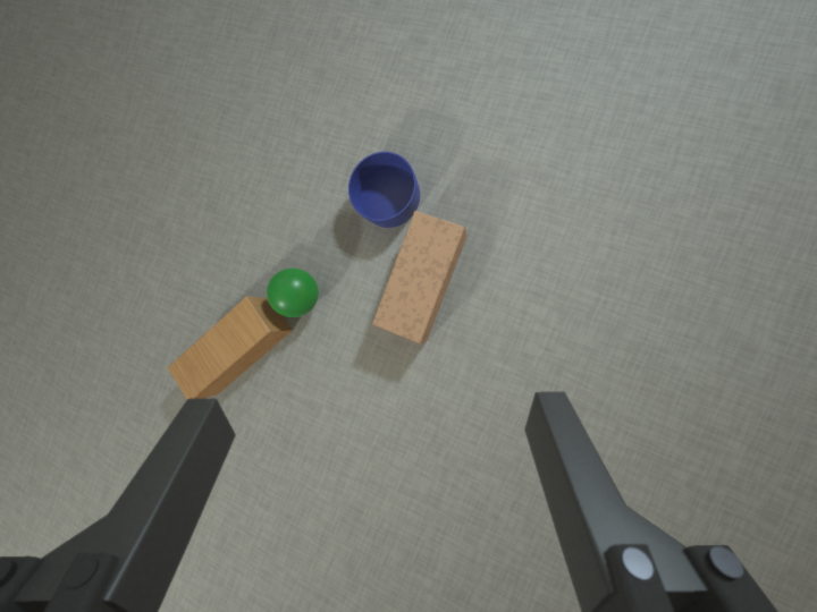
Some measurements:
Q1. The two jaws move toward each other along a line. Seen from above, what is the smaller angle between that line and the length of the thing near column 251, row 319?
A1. 37 deg.

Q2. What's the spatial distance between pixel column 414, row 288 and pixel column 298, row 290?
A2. 88 millimetres.

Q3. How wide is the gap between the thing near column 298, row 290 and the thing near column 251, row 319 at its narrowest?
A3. 8 millimetres.

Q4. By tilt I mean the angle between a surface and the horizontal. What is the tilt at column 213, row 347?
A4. 0 deg.

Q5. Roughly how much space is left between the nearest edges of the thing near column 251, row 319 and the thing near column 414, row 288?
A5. 81 millimetres.

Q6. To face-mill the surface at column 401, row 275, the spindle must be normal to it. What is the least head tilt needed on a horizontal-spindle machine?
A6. 90 deg.

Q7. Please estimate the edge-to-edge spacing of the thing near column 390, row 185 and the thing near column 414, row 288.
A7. 8 millimetres.

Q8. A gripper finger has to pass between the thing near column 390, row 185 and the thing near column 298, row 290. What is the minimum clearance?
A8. 62 millimetres.

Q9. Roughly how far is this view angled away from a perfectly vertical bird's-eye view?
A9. 13 deg.

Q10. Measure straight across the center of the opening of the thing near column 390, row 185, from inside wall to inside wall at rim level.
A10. 51 millimetres.

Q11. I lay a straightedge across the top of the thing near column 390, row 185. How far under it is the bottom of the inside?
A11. 23 millimetres.

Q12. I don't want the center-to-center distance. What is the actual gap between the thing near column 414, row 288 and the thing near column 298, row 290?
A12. 54 millimetres.

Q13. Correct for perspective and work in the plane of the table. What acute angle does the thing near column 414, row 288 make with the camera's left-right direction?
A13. 69 deg.

